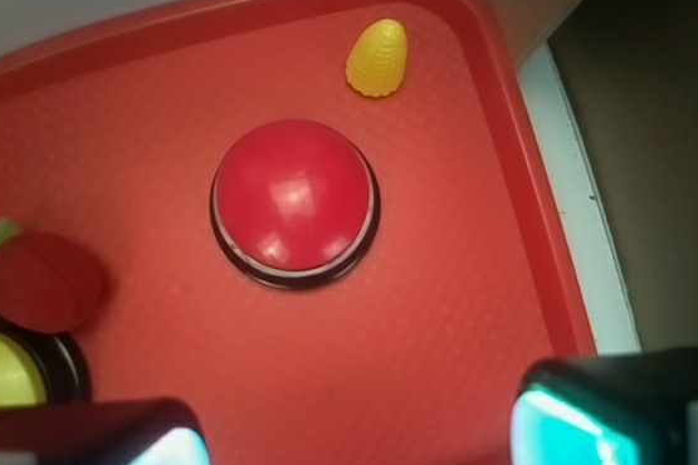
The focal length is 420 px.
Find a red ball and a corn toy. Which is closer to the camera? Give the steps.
Red ball: pixel (44, 283), depth ≈ 17.0 cm
Corn toy: pixel (376, 58), depth ≈ 19.8 cm
Depths: 17.0 < 19.8
Closer: red ball
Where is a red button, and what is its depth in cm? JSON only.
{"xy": [294, 202], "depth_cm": 18.1}
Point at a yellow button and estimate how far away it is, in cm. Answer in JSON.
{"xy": [8, 367], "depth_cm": 17.2}
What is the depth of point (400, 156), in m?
0.227
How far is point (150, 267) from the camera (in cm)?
21.2
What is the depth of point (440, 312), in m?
0.225
